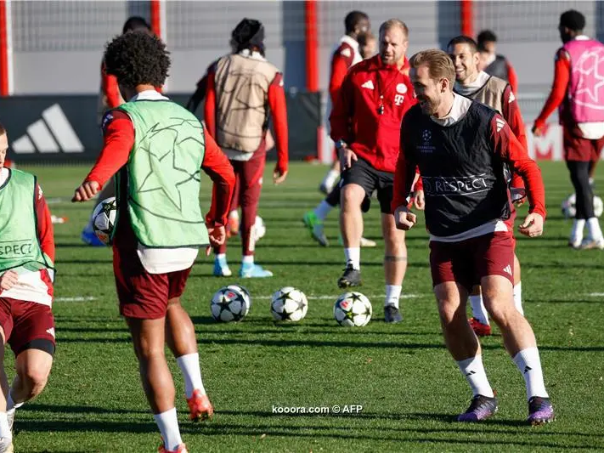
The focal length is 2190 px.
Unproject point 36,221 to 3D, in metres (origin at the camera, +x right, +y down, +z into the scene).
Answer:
(-1.21, -0.02, 9.96)

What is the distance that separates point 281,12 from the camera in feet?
216

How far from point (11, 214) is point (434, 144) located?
7.25ft

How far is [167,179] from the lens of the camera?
922 cm

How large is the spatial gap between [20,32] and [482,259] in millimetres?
58057

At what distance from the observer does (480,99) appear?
45.8 ft

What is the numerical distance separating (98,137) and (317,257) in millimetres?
29479

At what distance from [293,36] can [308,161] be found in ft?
39.0

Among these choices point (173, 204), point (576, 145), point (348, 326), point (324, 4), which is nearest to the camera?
point (173, 204)

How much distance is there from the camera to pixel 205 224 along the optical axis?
31.9 ft

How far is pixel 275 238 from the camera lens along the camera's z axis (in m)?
26.5

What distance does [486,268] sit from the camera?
416 inches

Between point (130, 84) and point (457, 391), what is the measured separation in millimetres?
3239

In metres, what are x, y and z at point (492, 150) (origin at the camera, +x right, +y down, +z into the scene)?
(0.92, -0.37, 10.63)

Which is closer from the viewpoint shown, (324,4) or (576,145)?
(576,145)

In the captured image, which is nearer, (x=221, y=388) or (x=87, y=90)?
(x=221, y=388)

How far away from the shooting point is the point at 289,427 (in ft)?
34.5

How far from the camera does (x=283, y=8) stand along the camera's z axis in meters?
65.9

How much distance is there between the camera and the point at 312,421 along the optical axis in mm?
10711

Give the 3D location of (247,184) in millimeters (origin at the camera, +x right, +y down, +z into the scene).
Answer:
(-502, -384, 20238)

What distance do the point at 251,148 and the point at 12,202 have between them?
10.3 m

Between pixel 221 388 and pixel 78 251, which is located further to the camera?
pixel 78 251

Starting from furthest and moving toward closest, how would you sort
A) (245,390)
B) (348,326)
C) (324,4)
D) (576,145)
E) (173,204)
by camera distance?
(324,4), (576,145), (348,326), (245,390), (173,204)
